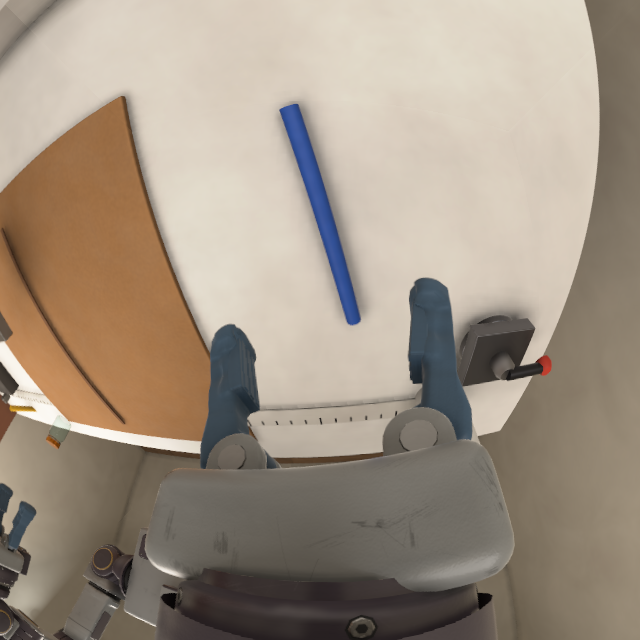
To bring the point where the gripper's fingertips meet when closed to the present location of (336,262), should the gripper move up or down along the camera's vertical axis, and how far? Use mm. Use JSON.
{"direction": "up", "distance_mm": 53}

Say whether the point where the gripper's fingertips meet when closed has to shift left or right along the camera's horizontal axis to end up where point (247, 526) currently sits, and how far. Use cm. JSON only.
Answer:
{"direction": "left", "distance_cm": 1.6}

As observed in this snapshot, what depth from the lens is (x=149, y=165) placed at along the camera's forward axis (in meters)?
0.203

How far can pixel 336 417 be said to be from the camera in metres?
0.416

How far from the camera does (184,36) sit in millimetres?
130

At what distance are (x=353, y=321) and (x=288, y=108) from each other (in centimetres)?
21.3

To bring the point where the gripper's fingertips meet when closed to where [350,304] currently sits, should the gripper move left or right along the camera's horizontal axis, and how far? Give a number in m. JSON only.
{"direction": "right", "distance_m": 0.028}

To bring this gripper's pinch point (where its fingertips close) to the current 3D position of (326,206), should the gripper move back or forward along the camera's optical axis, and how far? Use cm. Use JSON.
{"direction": "forward", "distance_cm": 10.0}

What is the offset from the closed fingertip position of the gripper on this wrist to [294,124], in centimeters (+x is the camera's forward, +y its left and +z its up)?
(5.6, 2.3, 15.2)

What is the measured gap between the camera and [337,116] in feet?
0.612

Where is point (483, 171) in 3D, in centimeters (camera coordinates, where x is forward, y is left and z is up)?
(20.5, -15.3, 13.9)

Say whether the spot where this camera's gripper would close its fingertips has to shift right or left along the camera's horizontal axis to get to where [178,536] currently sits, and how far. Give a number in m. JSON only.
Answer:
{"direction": "left", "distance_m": 0.031}

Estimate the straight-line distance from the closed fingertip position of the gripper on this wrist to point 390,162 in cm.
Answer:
17.1

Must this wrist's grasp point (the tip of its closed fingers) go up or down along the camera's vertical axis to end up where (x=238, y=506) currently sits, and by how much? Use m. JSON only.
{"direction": "down", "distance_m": 0.035}

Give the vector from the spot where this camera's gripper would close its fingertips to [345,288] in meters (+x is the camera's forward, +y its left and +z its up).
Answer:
(0.146, -0.022, 0.031)

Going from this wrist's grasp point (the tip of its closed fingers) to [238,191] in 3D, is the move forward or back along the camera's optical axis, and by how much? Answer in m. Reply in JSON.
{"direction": "forward", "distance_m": 0.103}

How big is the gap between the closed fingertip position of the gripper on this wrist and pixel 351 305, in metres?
0.161

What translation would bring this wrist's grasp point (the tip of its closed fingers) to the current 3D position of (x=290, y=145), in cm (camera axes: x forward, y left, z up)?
(7.9, 2.8, 14.7)
